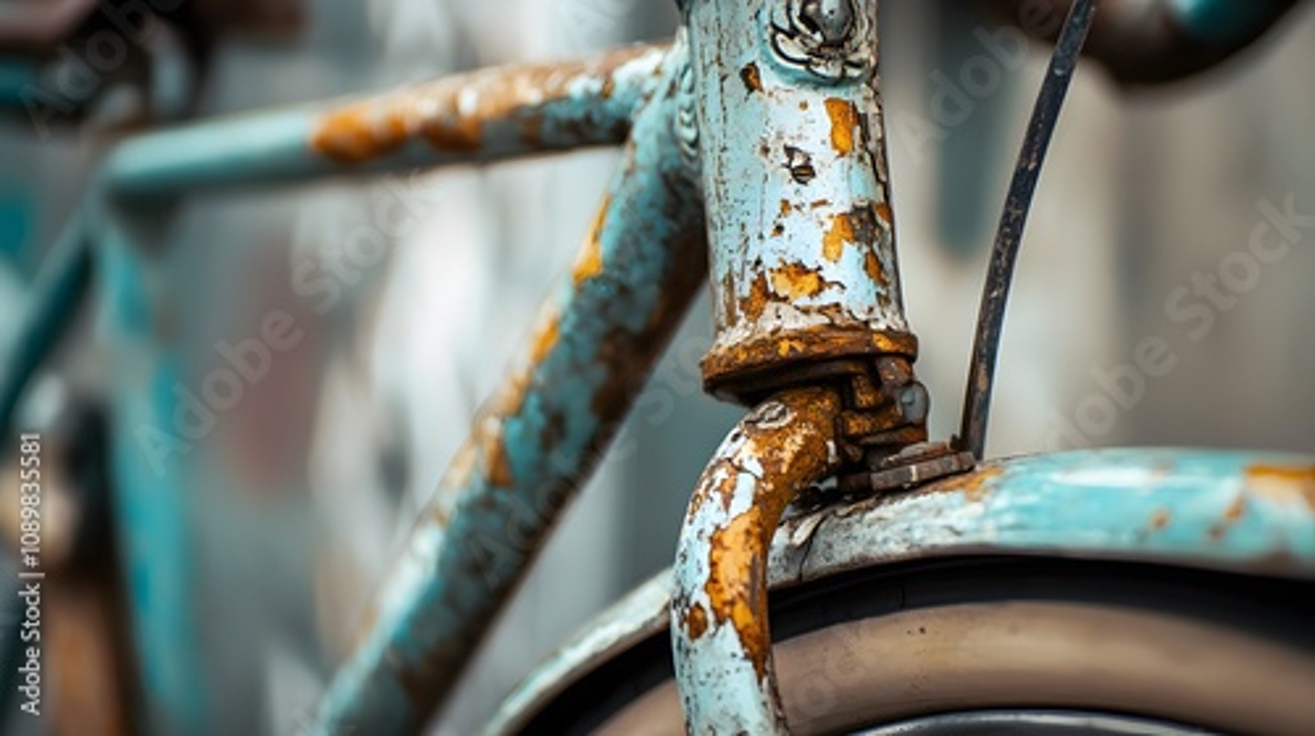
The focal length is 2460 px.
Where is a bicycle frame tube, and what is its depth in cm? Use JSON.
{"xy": [398, 130], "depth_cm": 124.3}
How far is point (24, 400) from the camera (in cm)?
161.2
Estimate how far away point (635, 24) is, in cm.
160.1
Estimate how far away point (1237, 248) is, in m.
1.461
